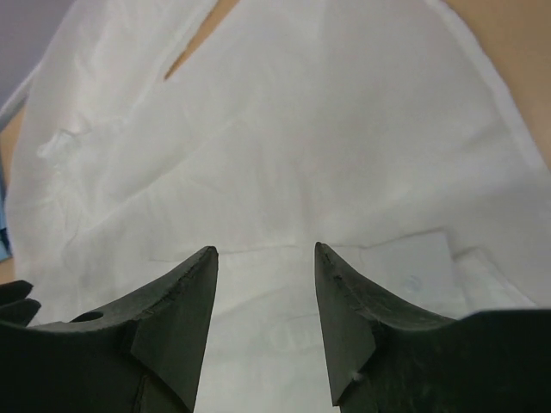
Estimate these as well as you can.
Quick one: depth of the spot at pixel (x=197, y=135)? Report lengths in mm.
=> 327
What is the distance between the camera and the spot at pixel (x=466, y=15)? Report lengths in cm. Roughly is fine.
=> 21
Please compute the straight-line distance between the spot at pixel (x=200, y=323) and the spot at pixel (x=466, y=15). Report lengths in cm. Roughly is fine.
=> 23
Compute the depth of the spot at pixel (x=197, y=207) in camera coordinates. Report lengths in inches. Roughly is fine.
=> 13
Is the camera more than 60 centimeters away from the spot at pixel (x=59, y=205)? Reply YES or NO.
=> NO
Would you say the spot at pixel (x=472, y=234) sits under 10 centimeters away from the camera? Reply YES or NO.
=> NO
